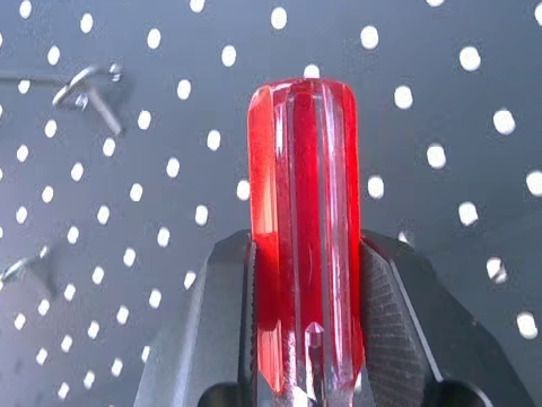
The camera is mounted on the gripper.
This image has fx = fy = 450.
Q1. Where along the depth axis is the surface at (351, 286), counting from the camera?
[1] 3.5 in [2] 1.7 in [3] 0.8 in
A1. 1

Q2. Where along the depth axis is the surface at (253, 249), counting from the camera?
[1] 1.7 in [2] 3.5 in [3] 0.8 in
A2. 2

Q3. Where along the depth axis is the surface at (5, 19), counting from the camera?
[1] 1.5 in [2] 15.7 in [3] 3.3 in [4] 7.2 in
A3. 4

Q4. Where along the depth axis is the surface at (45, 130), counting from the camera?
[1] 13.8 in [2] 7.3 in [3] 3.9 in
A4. 2

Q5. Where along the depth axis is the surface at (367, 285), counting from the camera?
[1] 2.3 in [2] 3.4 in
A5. 2

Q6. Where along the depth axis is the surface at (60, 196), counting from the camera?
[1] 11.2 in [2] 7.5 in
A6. 2

